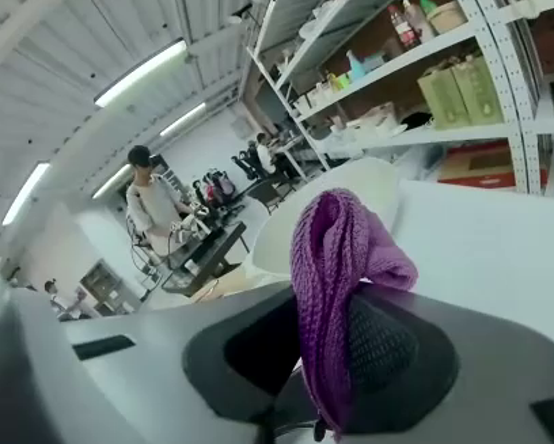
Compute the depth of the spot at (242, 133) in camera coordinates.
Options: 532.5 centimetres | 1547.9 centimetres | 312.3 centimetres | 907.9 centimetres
532.5 centimetres
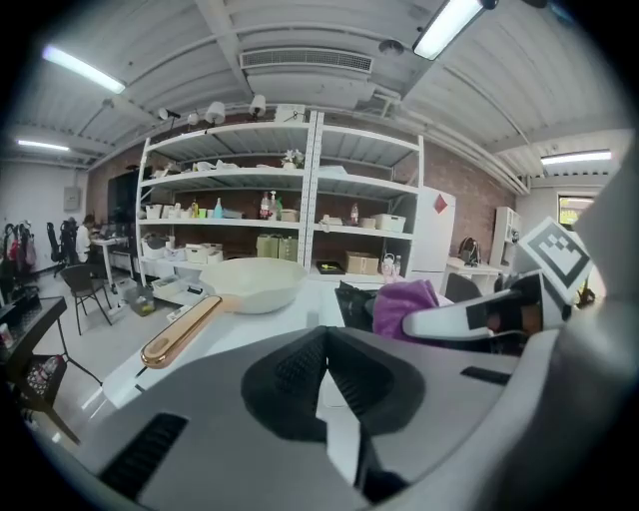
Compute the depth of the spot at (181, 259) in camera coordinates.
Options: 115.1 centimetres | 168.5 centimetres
115.1 centimetres
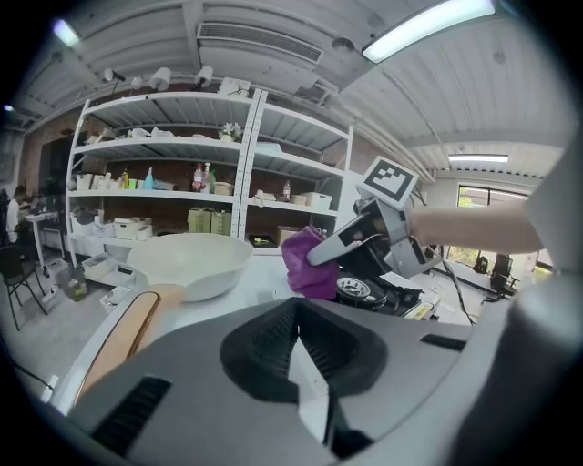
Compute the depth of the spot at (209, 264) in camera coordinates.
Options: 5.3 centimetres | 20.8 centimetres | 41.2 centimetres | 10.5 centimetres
41.2 centimetres
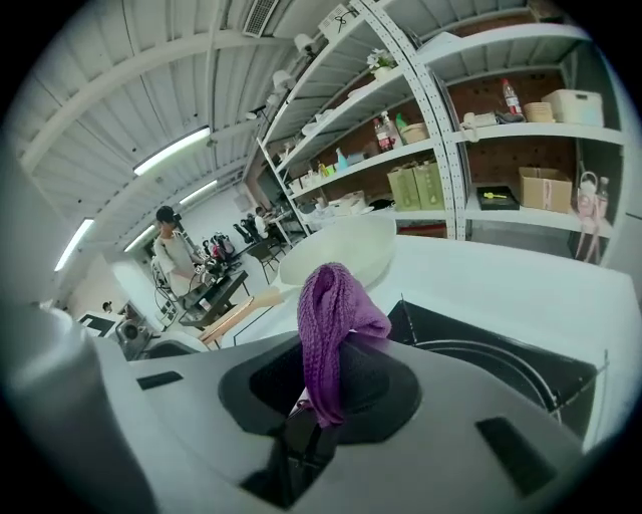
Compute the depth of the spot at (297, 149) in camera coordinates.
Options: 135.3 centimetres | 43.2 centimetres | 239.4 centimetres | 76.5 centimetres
135.3 centimetres
